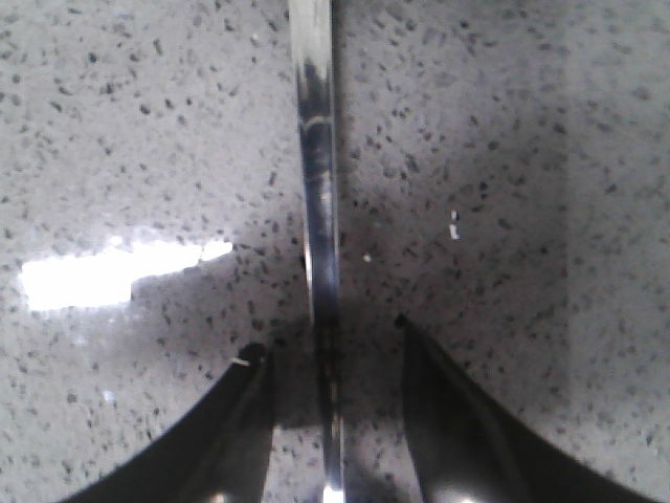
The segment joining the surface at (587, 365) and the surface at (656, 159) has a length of 52mm.
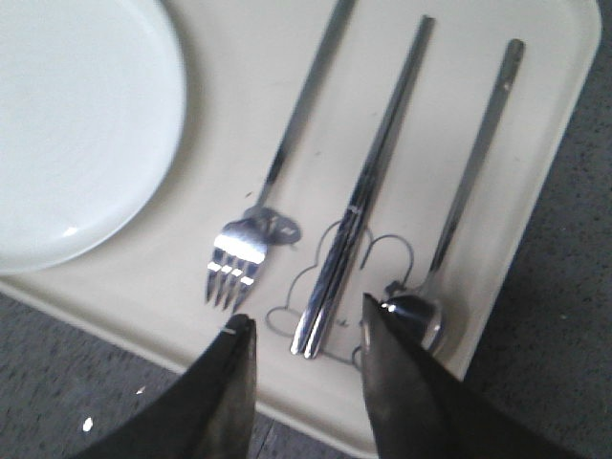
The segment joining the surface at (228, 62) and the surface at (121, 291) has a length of 131mm.
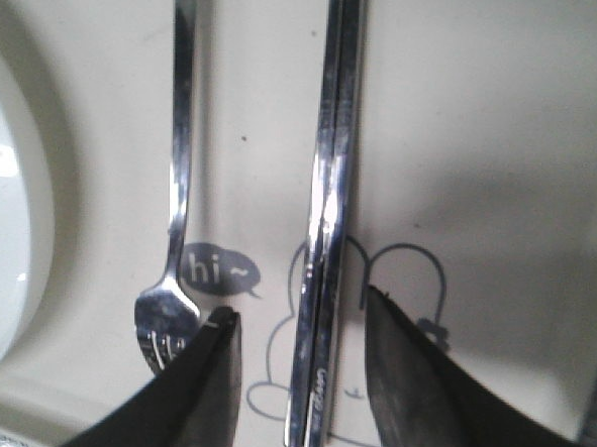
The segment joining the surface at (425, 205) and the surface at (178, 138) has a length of 78mm.
